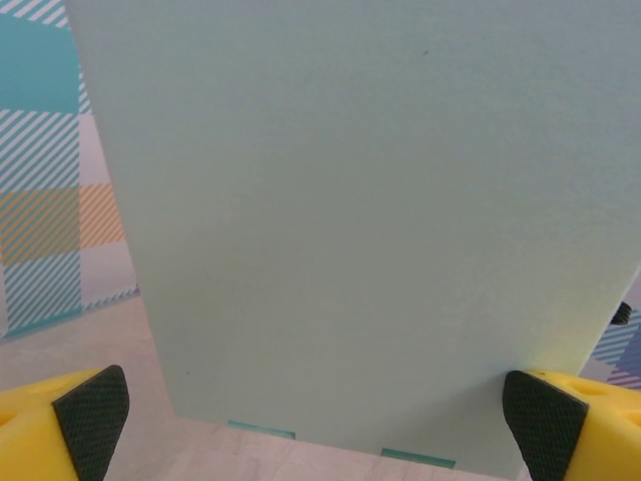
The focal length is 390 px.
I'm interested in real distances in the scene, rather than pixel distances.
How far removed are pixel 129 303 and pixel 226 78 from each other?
567mm

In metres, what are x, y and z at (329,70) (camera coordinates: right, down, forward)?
(0.002, -0.029, 0.066)

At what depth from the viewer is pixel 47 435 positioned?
0.068 metres

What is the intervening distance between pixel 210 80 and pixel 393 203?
40 mm

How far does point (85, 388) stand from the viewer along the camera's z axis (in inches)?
3.09

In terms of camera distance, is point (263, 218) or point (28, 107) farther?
point (28, 107)

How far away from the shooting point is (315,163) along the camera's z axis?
0.243 ft

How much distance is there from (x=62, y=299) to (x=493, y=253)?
0.583 meters

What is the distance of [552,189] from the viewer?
68mm

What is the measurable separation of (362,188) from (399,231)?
11 mm

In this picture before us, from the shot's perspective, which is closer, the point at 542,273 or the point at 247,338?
the point at 542,273

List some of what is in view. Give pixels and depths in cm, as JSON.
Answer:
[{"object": "card panel", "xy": [361, 220], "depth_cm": 7.8}]

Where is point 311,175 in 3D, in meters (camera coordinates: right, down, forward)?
(-0.001, -0.013, 0.075)

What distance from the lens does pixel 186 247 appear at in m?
0.089

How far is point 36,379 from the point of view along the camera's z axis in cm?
40.7

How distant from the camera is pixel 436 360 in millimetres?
92

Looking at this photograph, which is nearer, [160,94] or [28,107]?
[160,94]

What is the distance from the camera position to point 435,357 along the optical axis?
0.092 metres
